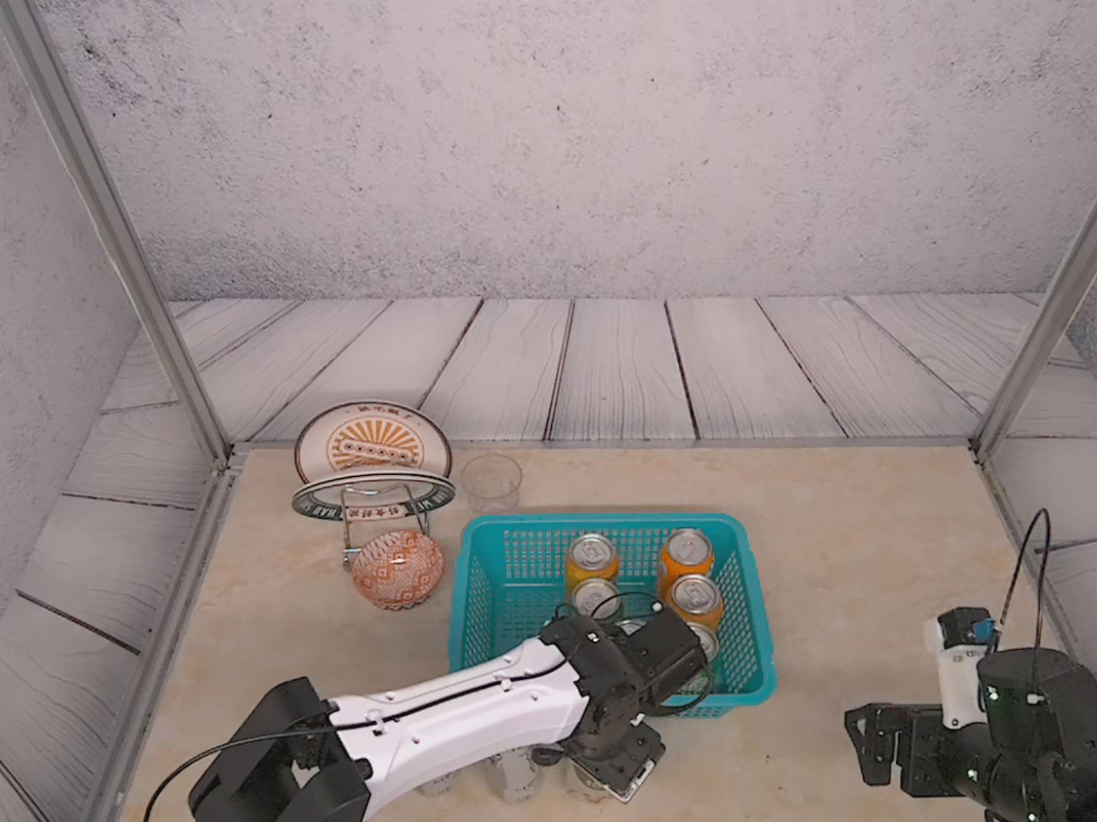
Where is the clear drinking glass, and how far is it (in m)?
(492, 480), 1.135 m
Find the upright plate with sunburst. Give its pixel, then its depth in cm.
(356, 435), 103.1 cm
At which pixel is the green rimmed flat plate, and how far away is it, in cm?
(359, 495), 100.9 cm
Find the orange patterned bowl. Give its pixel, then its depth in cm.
(398, 571), 107.5 cm
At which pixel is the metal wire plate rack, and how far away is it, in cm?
(343, 503), 102.1 cm
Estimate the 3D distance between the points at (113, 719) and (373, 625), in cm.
33.1
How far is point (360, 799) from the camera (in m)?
0.441
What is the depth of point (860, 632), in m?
1.029
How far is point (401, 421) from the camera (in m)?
1.022
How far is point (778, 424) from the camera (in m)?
1.253
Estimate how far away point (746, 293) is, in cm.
106.9
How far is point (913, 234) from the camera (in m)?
1.009
